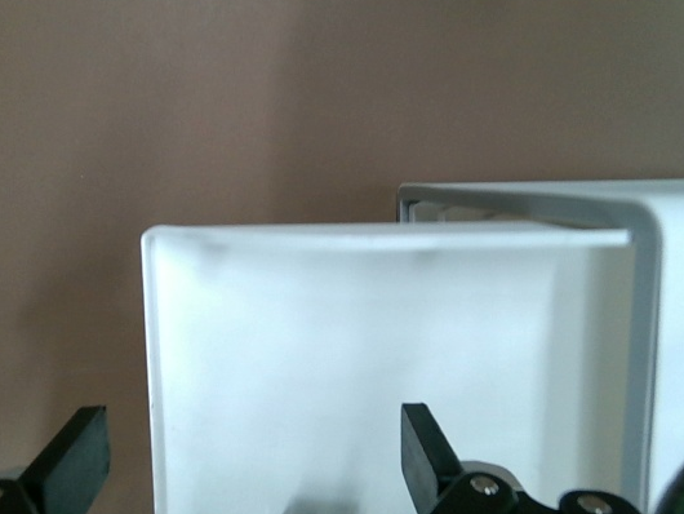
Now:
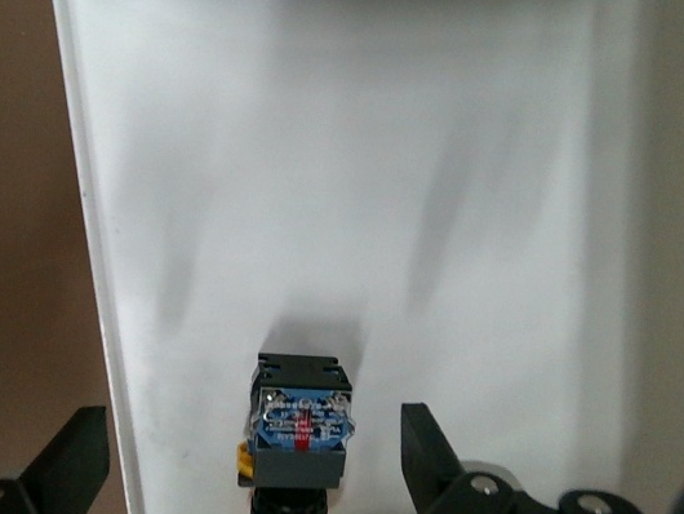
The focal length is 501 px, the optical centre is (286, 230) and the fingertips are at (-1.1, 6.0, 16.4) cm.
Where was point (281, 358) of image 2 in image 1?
out of view
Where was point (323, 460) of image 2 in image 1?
out of view
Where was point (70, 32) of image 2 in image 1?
[152, 285]
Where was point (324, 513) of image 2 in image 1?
out of view
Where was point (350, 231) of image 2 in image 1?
[355, 435]
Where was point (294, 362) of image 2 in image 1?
out of view
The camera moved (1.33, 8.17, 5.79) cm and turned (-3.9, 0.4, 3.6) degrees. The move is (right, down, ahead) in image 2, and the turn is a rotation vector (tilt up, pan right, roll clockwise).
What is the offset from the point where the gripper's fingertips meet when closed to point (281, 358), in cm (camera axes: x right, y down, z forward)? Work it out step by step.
Same point in image 1: out of view, so can't triangulate
Estimated depth ~ 19.8 cm
Right of the camera = (x - centre x) * depth / focal length = (281 - 286) * 19.8 / 501 = -0.2 cm
Down from the camera = (y - centre y) * depth / focal length = (358 - 230) * 19.8 / 501 = 5.1 cm
From the fingertips = (right, down, depth) - fingertips = (-0.2, 5.1, 19.8) - (-1.1, 6.0, 16.4) = (0.9, -0.9, 3.4) cm
Between the fingers? no
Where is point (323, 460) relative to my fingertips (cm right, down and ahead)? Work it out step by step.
Same point in image 1: out of view, so can't triangulate
Estimated depth ~ 16.9 cm
Right of the camera = (x - centre x) * depth / focal length = (323 - 286) * 16.9 / 501 = 1.2 cm
Down from the camera = (y - centre y) * depth / focal length = (460 - 230) * 16.9 / 501 = 7.8 cm
From the fingertips = (right, down, depth) - fingertips = (1.2, 7.8, 16.9) - (-1.1, 6.0, 16.4) = (2.3, 1.8, 0.5) cm
Between the fingers? no
